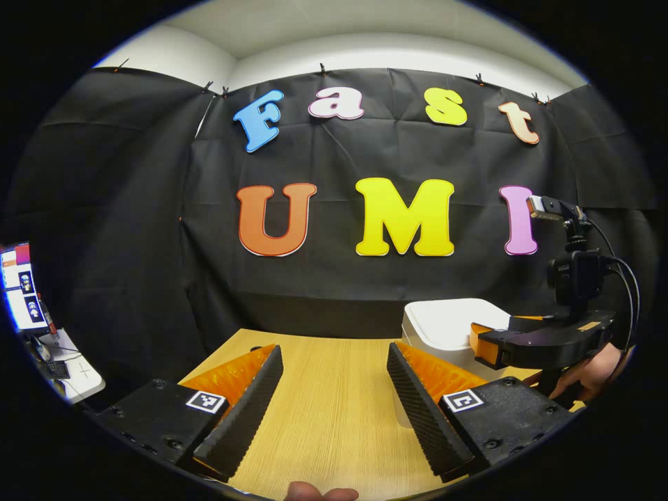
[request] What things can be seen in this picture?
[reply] There are colourful letters on a black curtain, a wooden table, a white container, black and orange gripper jaws, another gripper device, part of a screen and parts of a person's hands.
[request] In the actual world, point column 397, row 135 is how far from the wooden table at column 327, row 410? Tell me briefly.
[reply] About 0.973 m, straight-line.
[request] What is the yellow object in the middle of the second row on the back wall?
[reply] It is a large cut-out letter M.
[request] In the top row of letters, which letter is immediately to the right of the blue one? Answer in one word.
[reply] a
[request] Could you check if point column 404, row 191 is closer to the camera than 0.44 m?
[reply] no
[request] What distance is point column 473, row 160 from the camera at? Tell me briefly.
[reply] About 0.649 m.
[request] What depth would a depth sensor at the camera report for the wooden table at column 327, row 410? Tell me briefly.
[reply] About 0.395 m from the camera.
